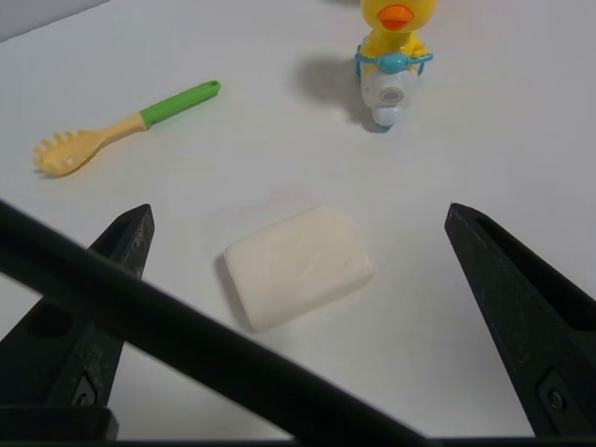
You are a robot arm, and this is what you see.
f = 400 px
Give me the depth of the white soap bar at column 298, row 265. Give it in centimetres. 25.3 centimetres
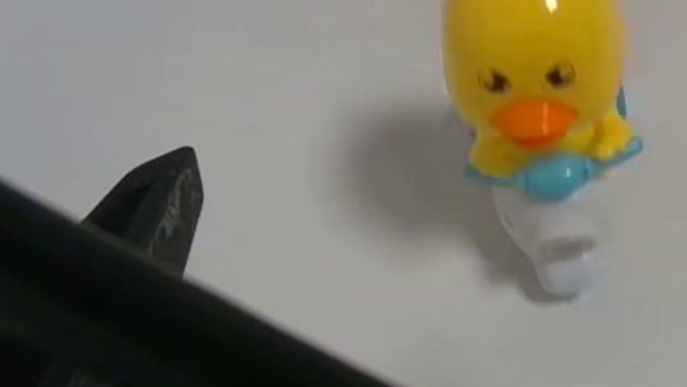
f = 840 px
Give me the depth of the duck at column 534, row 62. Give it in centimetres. 20.4 centimetres
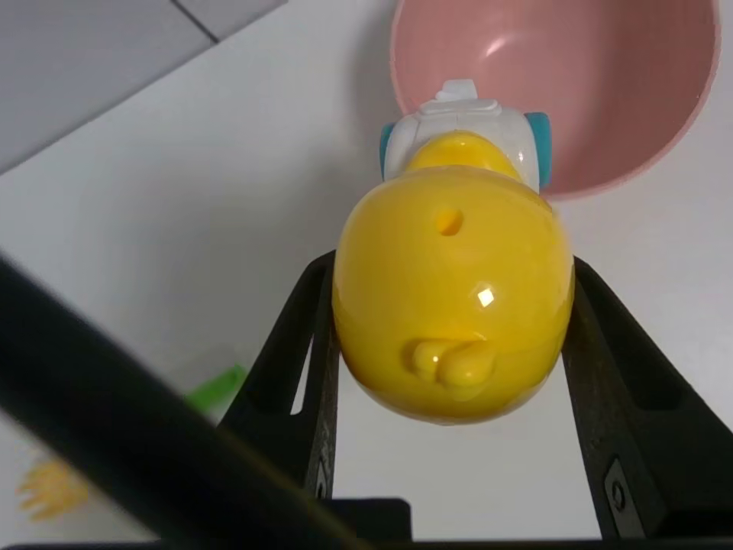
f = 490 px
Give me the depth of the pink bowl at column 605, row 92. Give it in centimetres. 27.0 centimetres
